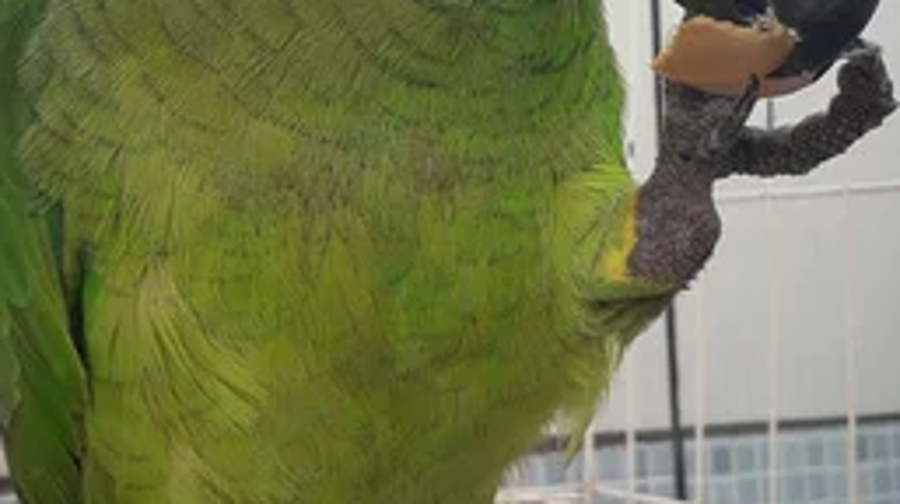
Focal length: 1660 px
How wide must the gripper open to fit around the piece of food in claw? Give it in m.
0.011
Give the depth of the piece of food in claw relative to the camera. Give it in m.
0.260
What's your best estimate of how long the piece of food in claw is? Give it in m.
0.022
